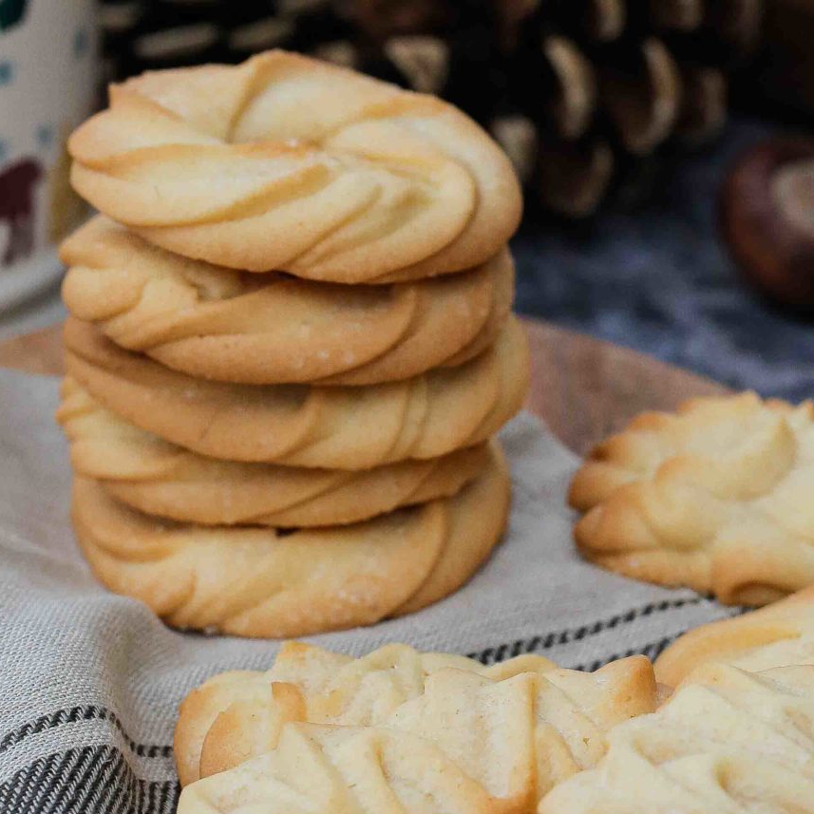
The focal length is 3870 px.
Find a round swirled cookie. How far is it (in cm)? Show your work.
Pixel: (309, 409)
Endpoints: (90, 395), (508, 414)
Span in the image = √((508 - 90)² + (414 - 395)²) = 418 px
Physical span ≈ 5.4 cm
Distance from the camera = focal length · physical span / span in the image = 3870 · 5.4 / 418 = 50.0 cm
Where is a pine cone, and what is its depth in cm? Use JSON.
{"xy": [561, 1], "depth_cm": 61.0}
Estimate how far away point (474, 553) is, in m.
0.52
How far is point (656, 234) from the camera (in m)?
0.64
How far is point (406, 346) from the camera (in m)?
0.49
